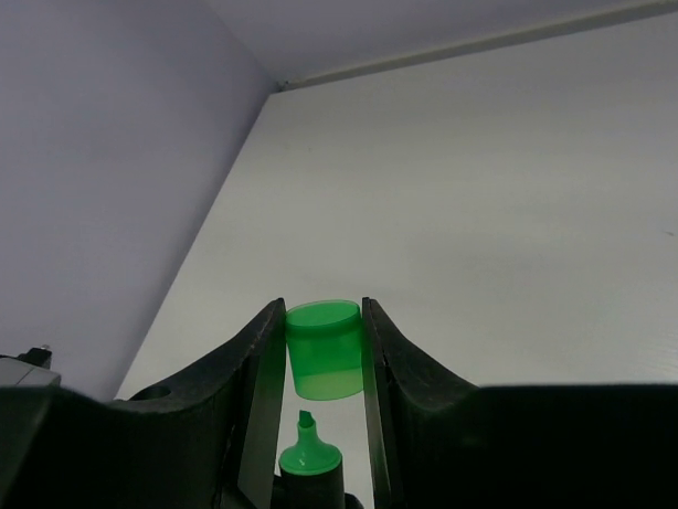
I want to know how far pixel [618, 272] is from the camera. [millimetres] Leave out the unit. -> 340
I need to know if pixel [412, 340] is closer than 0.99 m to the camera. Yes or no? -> yes
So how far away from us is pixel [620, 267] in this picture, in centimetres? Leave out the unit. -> 34.1
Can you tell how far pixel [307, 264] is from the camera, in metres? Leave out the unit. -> 0.553
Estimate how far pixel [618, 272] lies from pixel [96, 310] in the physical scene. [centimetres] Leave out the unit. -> 67.8
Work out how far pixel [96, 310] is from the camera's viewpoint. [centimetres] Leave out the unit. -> 66.3
